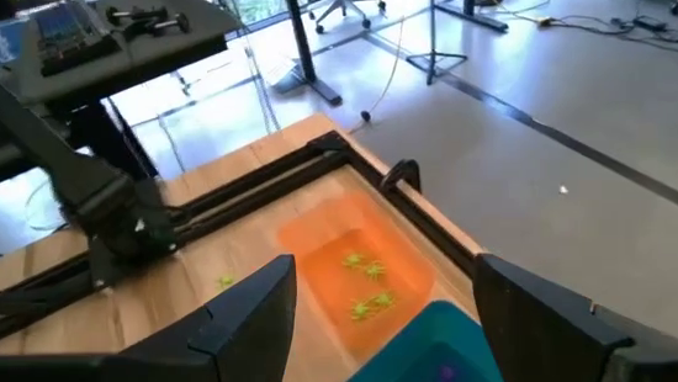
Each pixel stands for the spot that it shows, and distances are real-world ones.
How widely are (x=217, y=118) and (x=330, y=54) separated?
1.03 meters

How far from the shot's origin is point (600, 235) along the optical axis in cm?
148.6

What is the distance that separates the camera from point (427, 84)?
2.53 meters

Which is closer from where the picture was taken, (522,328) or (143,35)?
(522,328)

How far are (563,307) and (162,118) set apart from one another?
300.8 centimetres

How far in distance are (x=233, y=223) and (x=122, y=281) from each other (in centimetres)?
17.8

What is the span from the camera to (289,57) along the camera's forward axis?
3.10 m

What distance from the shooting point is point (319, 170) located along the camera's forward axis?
68.6 cm

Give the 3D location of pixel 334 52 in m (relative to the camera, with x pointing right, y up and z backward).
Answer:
(-0.030, 1.068, -3.111)

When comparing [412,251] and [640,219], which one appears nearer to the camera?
[412,251]

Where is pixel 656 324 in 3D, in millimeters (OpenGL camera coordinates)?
(1008, -425, -1211)

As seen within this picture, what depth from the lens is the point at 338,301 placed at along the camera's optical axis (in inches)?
19.75

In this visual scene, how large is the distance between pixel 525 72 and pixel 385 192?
7.388 ft

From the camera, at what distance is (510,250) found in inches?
59.53

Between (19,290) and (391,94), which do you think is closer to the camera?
(19,290)

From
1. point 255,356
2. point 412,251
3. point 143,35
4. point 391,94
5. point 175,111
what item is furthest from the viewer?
point 175,111

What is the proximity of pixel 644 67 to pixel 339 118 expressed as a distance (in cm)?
180.1

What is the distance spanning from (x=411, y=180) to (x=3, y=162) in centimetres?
79.4

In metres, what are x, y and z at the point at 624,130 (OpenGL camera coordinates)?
(1.397, 0.299, -1.900)

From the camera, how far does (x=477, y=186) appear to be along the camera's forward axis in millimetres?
1796

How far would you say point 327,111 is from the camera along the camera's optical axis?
2489 mm

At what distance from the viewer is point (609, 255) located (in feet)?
4.65

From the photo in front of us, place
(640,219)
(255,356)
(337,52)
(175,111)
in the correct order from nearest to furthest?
1. (255,356)
2. (640,219)
3. (175,111)
4. (337,52)
